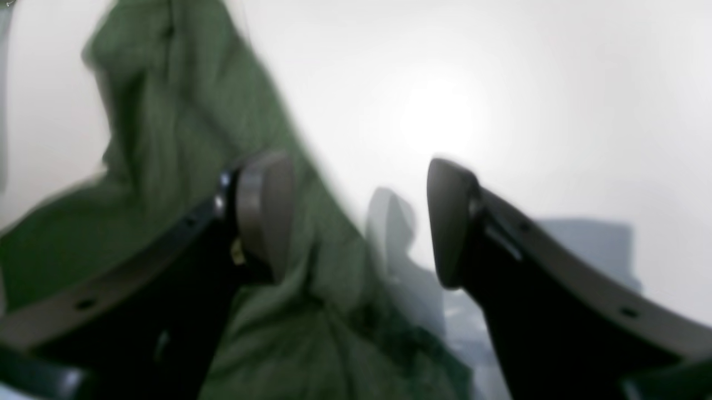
Q1. I want the one farther from the camera, point (131,140) or point (268,83). Answer in a sentence.
A1. In terms of distance to the camera, between point (131,140) and point (268,83) the larger belongs to point (131,140).

Q2. How far off is point (523,83) from whoever took this picture? Tell me briefly.
A2. Measured from the camera, point (523,83) is 15.0 cm away.

Q3. Point (83,41) is how far from point (268,83)? Tell me briefly.
A3. Between point (268,83) and point (83,41), the distance is 26.4 cm.

